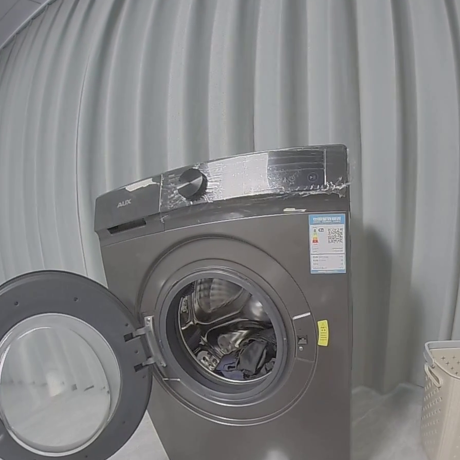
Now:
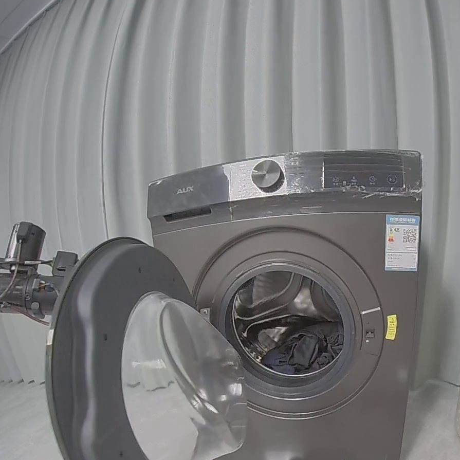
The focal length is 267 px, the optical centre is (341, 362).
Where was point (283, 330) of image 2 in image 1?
[244, 334]
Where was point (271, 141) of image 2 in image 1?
[231, 144]
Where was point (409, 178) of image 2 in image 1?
[330, 174]
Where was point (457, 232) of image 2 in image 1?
[425, 230]
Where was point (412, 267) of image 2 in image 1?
[340, 268]
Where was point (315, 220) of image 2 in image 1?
[239, 226]
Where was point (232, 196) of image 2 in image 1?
[163, 206]
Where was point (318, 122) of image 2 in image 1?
[277, 123]
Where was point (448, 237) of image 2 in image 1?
[416, 236]
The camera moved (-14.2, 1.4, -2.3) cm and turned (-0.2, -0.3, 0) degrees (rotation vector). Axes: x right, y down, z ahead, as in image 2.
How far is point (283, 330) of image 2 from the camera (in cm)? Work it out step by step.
Same point in image 1: (244, 334)
Lens distortion: too large to triangulate
Estimated depth: about 88.0 cm
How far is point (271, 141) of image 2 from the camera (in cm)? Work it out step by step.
Same point in image 1: (231, 144)
Lens distortion: too large to triangulate
Estimated depth: about 79.1 cm
